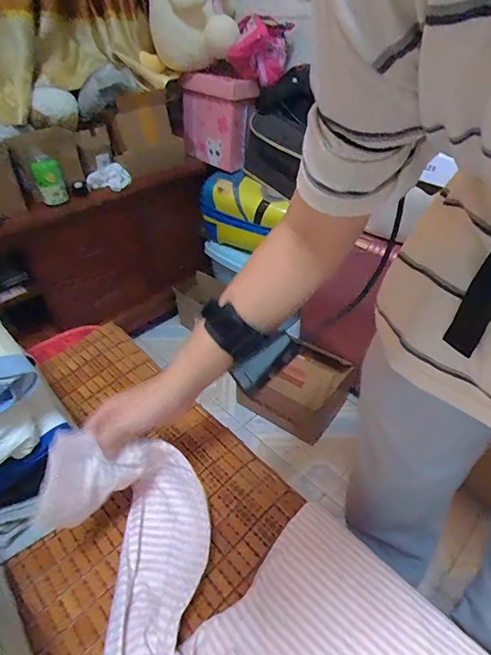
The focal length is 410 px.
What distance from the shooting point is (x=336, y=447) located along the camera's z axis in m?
1.141

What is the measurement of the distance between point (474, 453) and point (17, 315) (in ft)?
4.139

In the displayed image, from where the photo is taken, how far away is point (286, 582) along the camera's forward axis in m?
0.432

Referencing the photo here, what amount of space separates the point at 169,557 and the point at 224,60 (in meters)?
1.223

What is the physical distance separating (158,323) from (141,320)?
0.208 feet

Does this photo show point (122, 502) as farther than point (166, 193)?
No

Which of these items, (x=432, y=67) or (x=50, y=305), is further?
(x=50, y=305)

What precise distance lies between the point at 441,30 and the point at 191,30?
3.789 ft

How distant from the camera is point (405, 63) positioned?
0.217 meters

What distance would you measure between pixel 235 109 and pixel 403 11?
113.3 centimetres

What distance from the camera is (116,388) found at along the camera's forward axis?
2.202 ft

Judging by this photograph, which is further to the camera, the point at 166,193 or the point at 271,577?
the point at 166,193

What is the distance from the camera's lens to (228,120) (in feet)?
4.053

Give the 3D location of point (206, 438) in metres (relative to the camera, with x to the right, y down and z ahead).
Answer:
(-0.057, 0.159, 0.584)

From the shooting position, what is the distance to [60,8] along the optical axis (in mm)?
1109

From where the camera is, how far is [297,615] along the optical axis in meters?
0.411

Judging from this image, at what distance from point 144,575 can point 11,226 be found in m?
0.917

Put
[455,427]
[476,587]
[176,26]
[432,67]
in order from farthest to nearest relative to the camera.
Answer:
[176,26] > [476,587] > [455,427] > [432,67]

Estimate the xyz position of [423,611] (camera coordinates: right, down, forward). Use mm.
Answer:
(183, 293, 421)

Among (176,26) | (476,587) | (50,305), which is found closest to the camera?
(476,587)

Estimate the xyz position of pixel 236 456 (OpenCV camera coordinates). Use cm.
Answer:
(-1.2, 17.8, 56.2)

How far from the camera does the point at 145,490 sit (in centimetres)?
51.1

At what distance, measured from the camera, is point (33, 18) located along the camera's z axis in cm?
104.3
